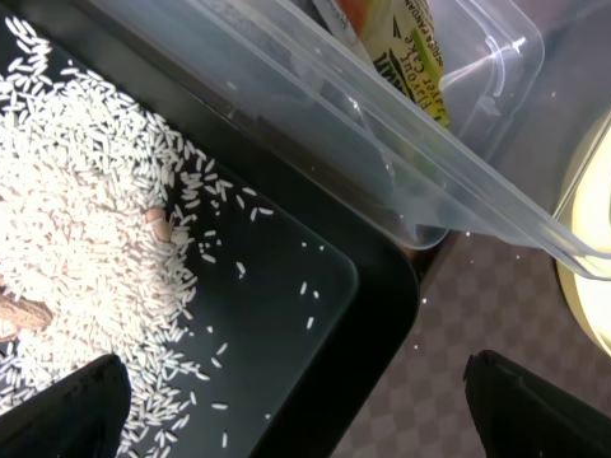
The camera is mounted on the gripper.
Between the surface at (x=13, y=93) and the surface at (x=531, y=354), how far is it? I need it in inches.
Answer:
11.5 in.
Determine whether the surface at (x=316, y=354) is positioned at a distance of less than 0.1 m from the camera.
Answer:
No.
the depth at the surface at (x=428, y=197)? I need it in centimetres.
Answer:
16.1 cm.
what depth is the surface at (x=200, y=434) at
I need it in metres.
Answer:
0.191 m.
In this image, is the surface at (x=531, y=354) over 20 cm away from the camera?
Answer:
Yes.
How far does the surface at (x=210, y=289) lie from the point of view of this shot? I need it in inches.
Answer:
7.4 in.
